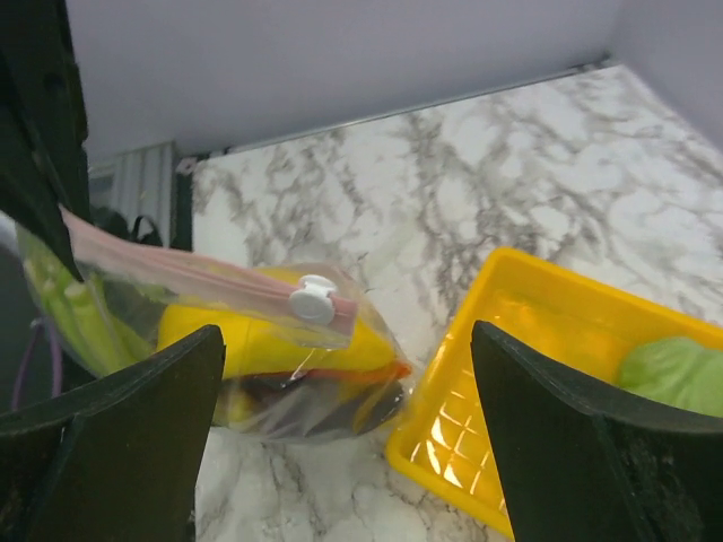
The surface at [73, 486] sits 71 mm from the camera.
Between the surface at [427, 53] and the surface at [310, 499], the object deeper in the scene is the surface at [427, 53].
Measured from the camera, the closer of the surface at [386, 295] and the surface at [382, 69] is the surface at [386, 295].
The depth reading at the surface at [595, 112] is 652 mm.
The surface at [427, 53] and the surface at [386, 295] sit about 408 mm from each other.
